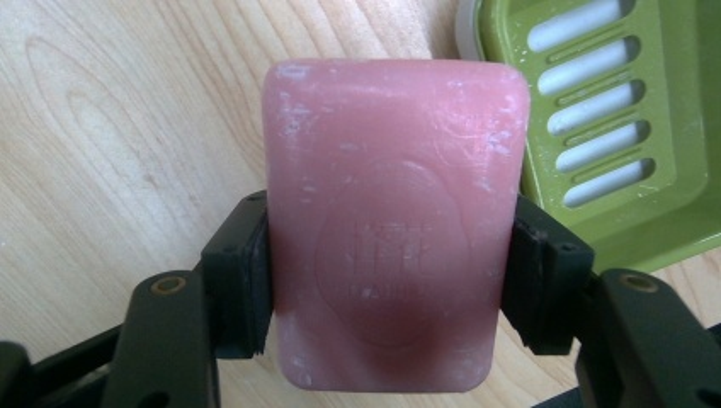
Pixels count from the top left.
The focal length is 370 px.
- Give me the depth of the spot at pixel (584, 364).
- Around 7 cm.
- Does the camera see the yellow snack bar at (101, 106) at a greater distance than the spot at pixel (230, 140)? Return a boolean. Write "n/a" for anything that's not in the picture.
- n/a
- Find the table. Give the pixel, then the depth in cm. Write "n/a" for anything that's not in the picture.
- (128, 128), 15 cm
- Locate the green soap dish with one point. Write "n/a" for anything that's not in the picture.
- (614, 128)
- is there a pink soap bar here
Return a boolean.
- True
